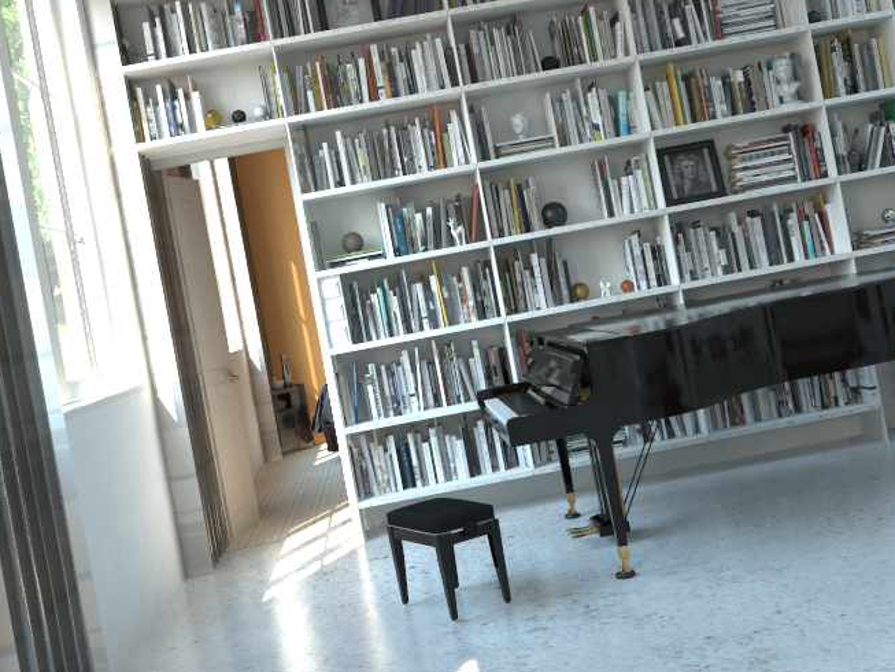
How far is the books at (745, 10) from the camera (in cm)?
598.4
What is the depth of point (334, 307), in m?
5.774
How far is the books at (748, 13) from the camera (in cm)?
598.8
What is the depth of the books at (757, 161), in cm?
596.8
